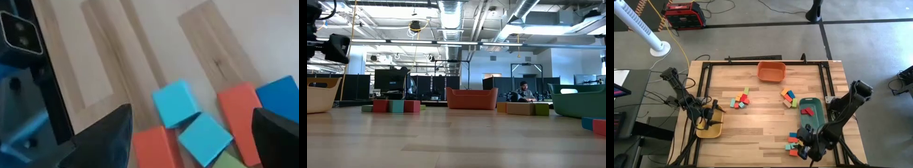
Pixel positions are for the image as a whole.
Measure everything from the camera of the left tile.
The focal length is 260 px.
To be in line with the blue block at pixel (286, 100), the fingertips should slide 78 mm right.
Moving straight along its axis, the tool tip reaches the level of the blue block at pixel (286, 100) after 81 mm.
